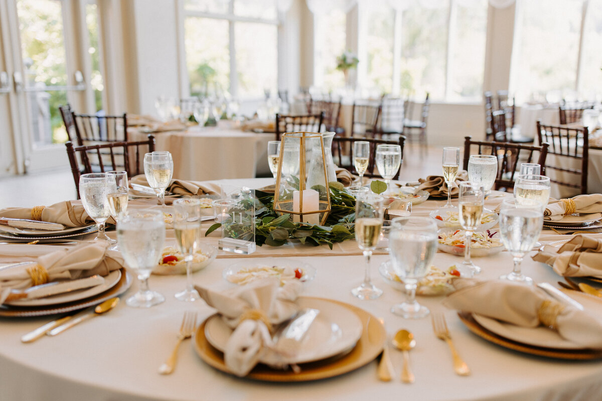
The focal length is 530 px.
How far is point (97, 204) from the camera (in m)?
1.28
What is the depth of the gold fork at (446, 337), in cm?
86.4
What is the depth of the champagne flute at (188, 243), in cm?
99.4
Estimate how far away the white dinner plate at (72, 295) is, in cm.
96.1
